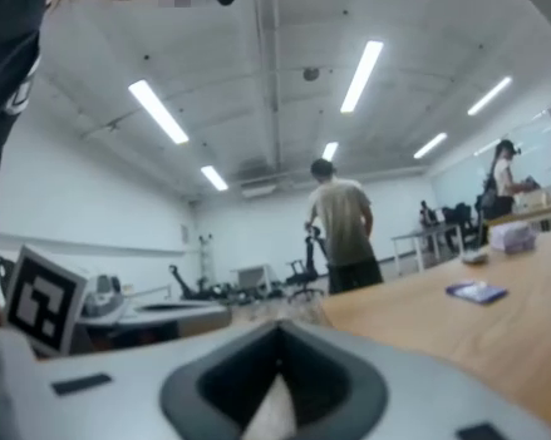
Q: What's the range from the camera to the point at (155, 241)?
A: 368.6 centimeters
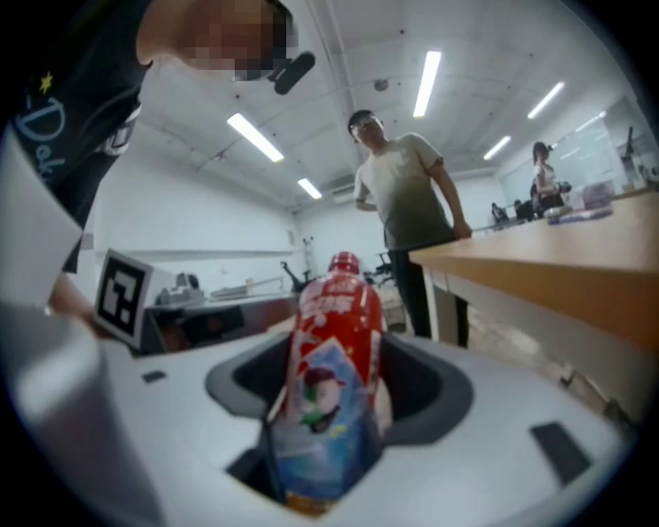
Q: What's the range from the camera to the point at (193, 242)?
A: 202.9 centimeters
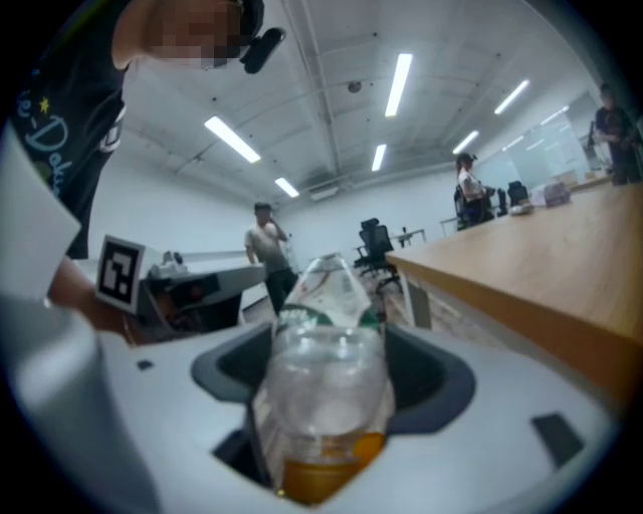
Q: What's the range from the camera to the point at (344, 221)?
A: 528.8 centimeters
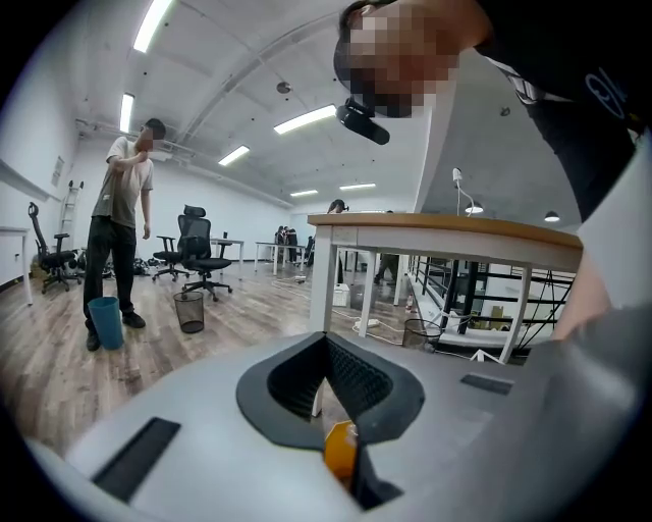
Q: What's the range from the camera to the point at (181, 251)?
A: 156.0 centimeters
